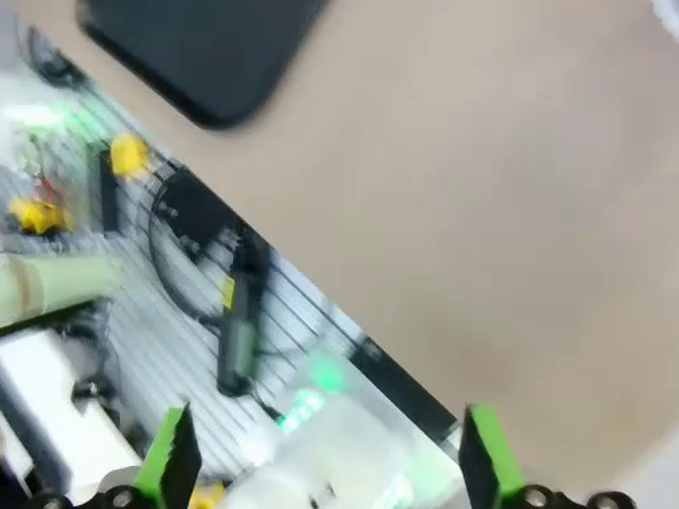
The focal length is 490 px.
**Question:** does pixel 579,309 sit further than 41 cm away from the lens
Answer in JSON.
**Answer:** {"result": false}

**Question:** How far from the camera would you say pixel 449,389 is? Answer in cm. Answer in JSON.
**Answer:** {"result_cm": 37.6}

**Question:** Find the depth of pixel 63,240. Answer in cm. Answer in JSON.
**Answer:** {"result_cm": 80.2}

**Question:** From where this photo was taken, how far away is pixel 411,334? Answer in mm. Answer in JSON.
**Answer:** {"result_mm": 386}

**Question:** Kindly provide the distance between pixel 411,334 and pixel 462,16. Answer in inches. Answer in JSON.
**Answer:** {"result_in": 9.9}

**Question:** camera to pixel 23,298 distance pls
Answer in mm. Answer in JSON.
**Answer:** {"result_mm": 585}

